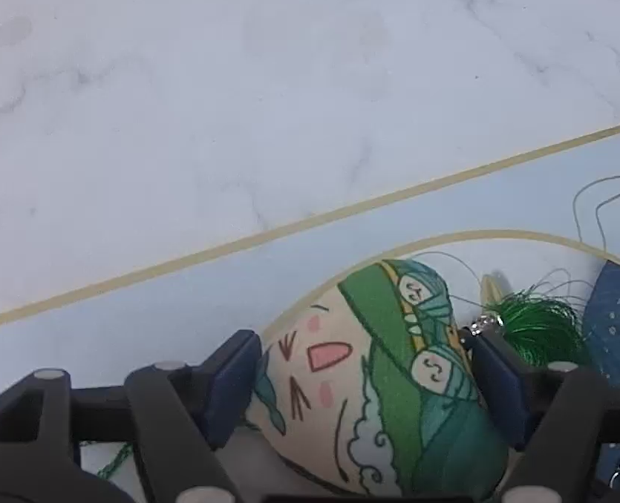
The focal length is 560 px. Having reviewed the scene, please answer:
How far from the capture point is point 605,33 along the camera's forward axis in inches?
9.78

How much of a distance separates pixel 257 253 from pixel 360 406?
74mm

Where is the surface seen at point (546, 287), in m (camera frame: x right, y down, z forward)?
(0.086, 0.014, 0.190)

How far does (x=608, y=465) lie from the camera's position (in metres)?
0.167

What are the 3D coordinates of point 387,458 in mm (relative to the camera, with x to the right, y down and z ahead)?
(17, 48, 121)

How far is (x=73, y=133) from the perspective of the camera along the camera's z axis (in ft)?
0.632

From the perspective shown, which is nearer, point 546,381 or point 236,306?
point 546,381

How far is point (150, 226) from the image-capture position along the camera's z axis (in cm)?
18.3

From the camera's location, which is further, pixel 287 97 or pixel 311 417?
pixel 287 97

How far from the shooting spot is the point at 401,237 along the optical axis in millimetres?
191

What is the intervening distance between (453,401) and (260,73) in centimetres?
14.7

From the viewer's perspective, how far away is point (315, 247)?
7.35 inches

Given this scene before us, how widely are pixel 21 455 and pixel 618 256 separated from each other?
21.2cm

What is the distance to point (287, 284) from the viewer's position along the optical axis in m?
0.181

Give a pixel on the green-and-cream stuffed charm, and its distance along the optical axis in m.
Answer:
[382, 398], 0.125 m

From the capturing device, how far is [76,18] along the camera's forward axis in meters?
0.213

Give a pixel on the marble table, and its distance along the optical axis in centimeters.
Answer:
(234,5), 22.4 centimeters

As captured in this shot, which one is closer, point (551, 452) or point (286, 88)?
point (551, 452)

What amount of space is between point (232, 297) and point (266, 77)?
0.089 m
